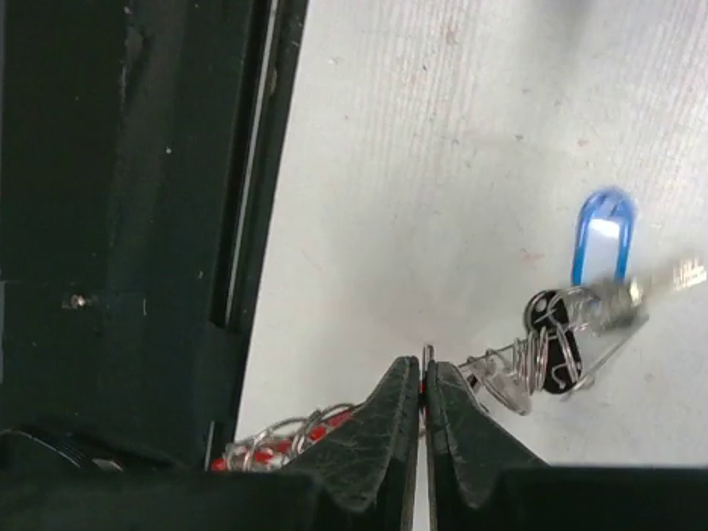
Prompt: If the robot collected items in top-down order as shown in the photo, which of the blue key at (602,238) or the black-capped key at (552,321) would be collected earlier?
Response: The blue key.

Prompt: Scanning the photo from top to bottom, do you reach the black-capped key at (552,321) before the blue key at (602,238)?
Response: No.

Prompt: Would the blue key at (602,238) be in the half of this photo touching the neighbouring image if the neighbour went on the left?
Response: No.

